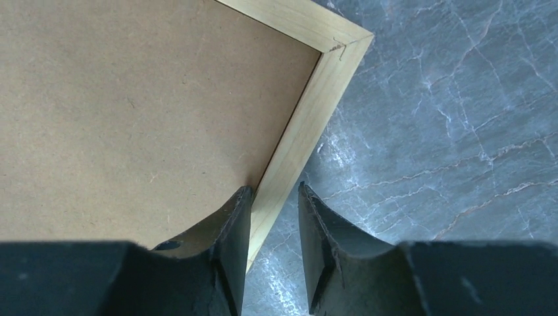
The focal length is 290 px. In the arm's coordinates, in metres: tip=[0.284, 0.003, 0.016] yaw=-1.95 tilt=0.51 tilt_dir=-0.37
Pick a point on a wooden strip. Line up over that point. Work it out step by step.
Wooden strip: pixel (303, 20)
Spot straight below the gripper: (274, 184)
Gap right in the image ≈ 0.013 m
Gap up in the image ≈ 0.082 m
Image right, in the arm's axes = (cos(yaw), sin(yaw)) = (cos(-1.95), sin(-1.95)) = (-0.370, -0.929)
Image up, in the arm's axes = (-sin(yaw), cos(yaw)) = (0.929, -0.370)
Move = gap right · image right + gap up · image up = 0.013 · (-0.370, -0.929) + 0.082 · (0.929, -0.370) = (0.071, -0.042) m
Goal = tip + move = (0.284, 0.003) + (0.071, -0.042) = (0.355, -0.039) m
Distance to move = √(0.071² + (-0.042)²) = 0.082 m
Already lined up (within 0.02 m)? 0.082 ≥ 0.02, so no
